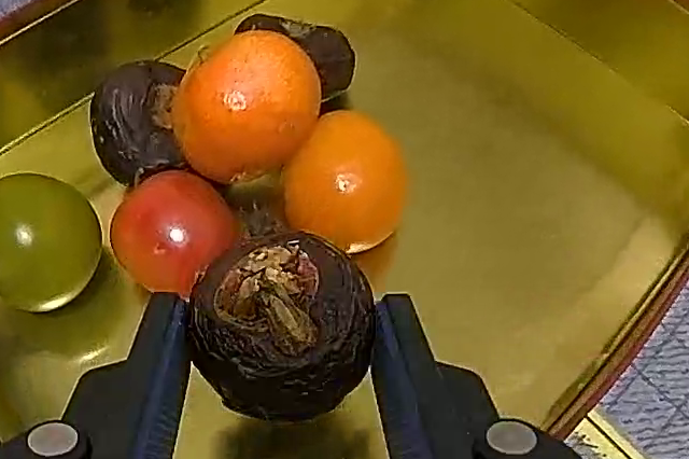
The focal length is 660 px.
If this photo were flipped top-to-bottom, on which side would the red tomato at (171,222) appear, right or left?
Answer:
Left
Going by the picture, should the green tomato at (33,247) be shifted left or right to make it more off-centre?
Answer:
Left
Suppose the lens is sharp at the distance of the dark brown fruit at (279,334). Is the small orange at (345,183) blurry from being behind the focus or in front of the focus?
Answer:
Behind the focus
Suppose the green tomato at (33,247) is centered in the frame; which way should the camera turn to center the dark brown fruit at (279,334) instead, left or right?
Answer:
Right
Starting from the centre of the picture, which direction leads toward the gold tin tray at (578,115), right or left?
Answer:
Right
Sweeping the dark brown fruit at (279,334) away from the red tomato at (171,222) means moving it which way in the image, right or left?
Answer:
Right
